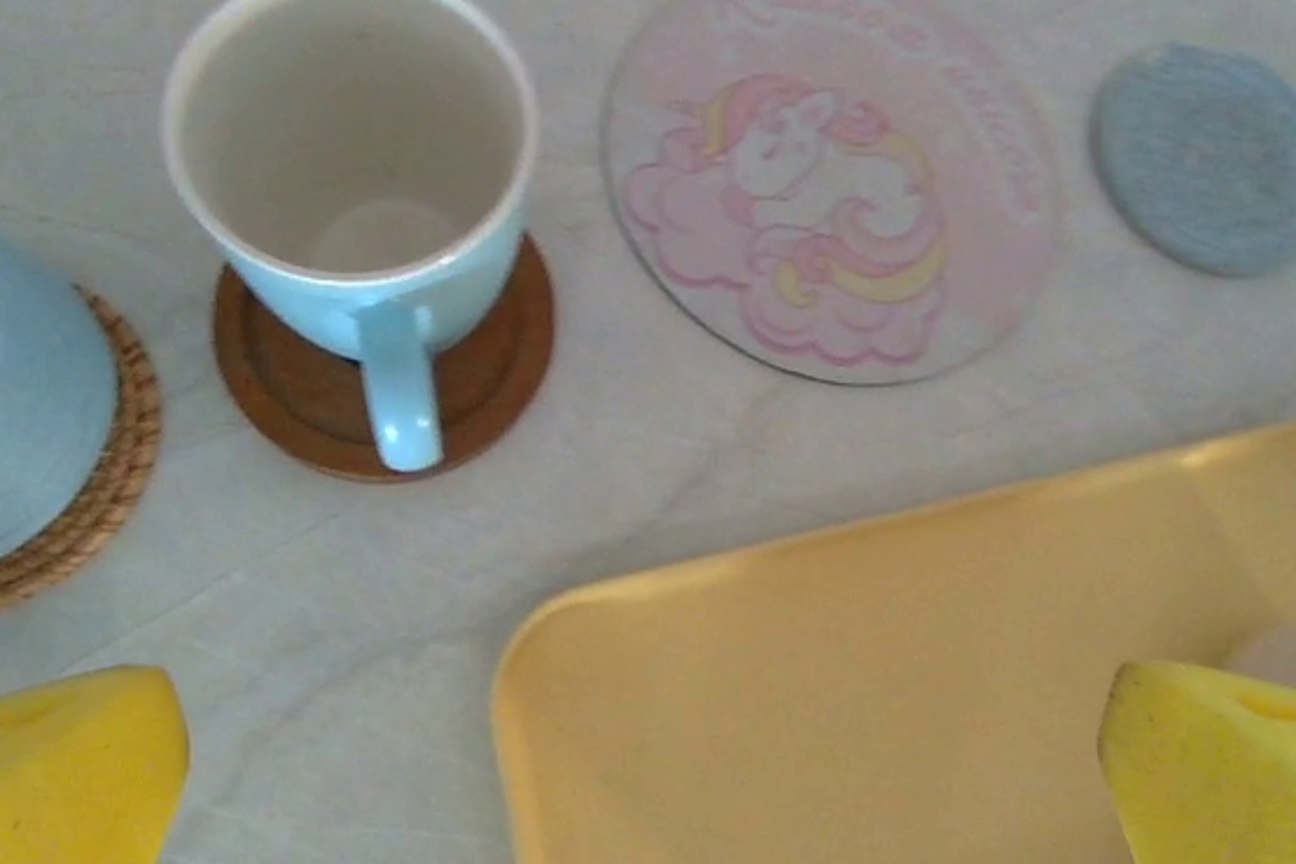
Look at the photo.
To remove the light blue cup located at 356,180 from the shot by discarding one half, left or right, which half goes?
left
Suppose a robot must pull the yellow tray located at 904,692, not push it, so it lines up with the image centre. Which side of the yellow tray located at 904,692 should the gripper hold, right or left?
left
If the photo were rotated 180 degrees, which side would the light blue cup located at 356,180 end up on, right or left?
right
